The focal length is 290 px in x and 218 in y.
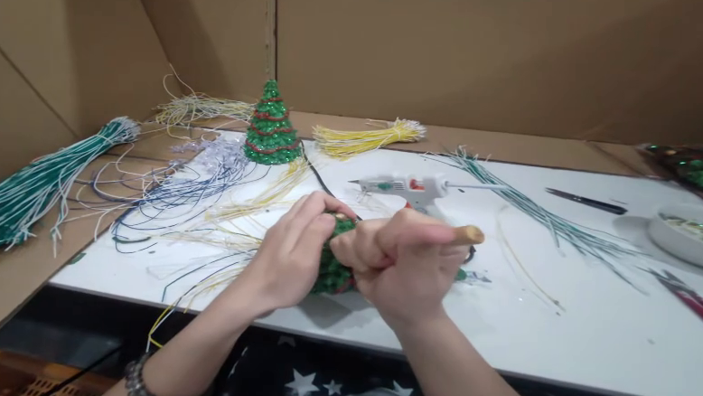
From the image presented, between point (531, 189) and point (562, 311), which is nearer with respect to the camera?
point (562, 311)

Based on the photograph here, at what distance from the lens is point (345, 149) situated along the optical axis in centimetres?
52.2

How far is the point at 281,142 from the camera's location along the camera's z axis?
441 millimetres

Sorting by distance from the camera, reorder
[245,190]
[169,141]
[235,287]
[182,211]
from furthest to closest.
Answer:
[169,141] > [245,190] > [182,211] > [235,287]

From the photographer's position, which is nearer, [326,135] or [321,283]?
[321,283]

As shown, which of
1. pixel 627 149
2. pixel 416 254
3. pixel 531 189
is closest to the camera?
pixel 416 254

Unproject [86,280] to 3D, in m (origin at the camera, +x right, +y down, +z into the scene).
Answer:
(-0.252, 0.107, 0.250)

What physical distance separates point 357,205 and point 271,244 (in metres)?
0.199

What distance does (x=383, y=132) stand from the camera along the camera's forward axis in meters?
0.555

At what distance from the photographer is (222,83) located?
59.9 centimetres

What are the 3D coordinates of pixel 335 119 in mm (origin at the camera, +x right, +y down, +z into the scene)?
(-37, -246, 658)

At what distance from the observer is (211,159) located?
1.434ft

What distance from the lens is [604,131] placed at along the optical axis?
0.727 m

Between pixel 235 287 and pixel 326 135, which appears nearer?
pixel 235 287

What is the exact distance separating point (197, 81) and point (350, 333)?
709 millimetres

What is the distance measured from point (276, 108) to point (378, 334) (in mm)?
377

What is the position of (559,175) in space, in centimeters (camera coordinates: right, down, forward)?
(35.8, -5.7, 57.6)

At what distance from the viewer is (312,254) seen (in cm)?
20.9

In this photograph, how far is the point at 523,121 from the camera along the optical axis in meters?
0.719

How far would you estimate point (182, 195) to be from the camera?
35.6 cm

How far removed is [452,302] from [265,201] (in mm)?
253

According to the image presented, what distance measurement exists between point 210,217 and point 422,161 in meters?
0.386

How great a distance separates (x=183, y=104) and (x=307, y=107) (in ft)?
0.956
